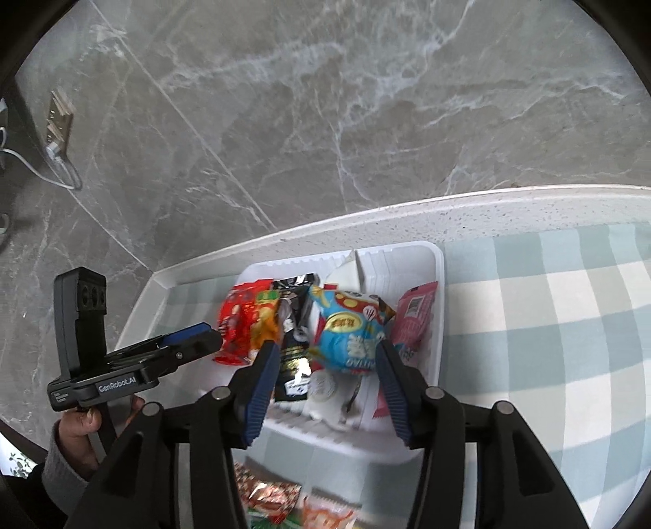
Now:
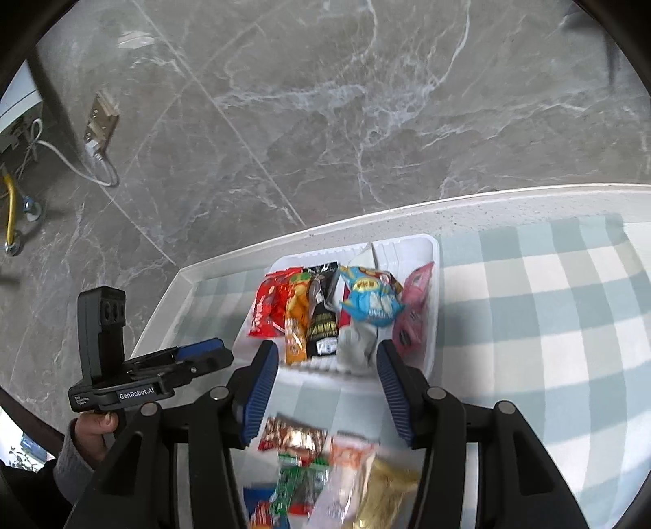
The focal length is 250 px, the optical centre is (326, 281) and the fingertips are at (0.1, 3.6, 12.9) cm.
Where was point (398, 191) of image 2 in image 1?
[390, 184]
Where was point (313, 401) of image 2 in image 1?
[284, 450]
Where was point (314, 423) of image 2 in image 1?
[286, 475]
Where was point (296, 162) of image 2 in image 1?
[257, 151]
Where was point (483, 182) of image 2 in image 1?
[501, 175]
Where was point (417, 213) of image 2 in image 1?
[415, 213]
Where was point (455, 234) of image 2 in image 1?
[463, 241]
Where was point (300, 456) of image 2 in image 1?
[269, 513]
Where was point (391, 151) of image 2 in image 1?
[380, 131]
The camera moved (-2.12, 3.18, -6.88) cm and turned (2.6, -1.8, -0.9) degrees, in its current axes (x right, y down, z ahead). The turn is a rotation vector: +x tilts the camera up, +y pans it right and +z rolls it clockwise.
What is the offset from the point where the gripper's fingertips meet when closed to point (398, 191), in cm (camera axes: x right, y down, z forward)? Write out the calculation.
In image 1: (390, 184)
Lens distortion: small
Without the rotation = (390, 184) rotated by (-2.6, 1.8, 0.9) degrees = (399, 197)
Parallax in y = 197 − 191 = 6 px, too small to triangulate
Depth by eye ≈ 29.1 cm
Right of the camera ≈ 9.1 cm
Down from the camera ≈ -11.3 cm
From the fingertips = (right, down, depth) − fingertips = (9.1, -11.3, 29.1) − (0.1, 3.6, 12.9) = (9.0, -14.9, 16.2) cm
Is that point where the fingertips would close? no
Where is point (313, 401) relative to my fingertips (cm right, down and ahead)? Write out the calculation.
In image 1: (284, 450)
Lens distortion: too large to triangulate
Depth by eye ≈ 26.0 cm
Right of the camera ≈ -1.5 cm
Down from the camera ≈ 13.7 cm
From the fingertips = (right, down, depth) − fingertips = (-1.5, 13.7, 26.0) − (0.1, 3.6, 12.9) = (-1.6, 10.1, 13.1) cm
Is that point where the fingertips would close? no
